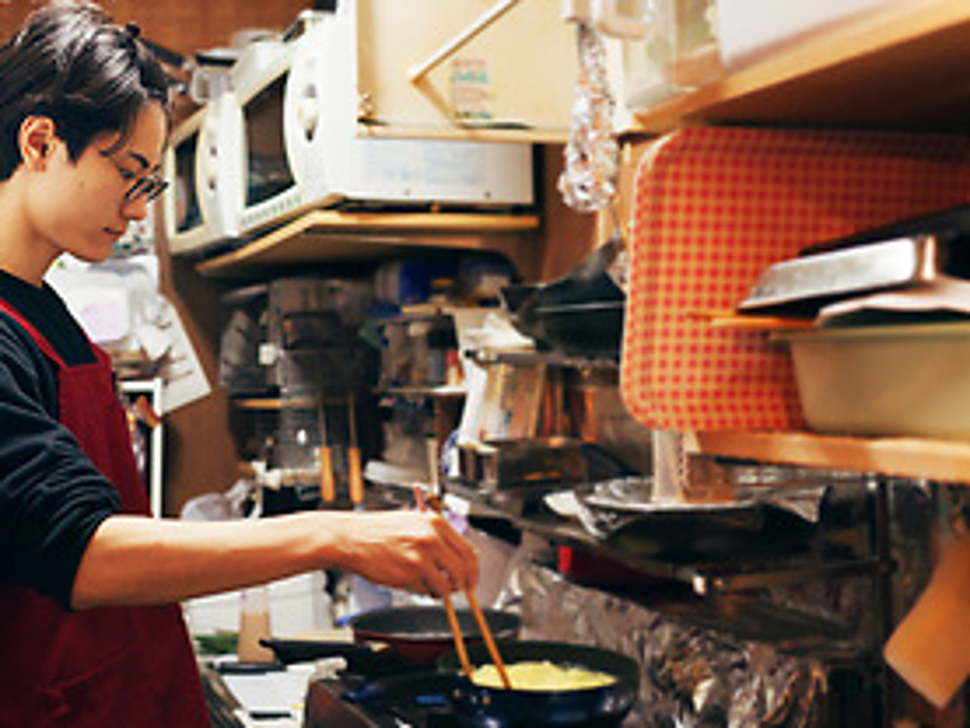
* **the frying pan near 397,638 distance from lens:** 7.1 feet
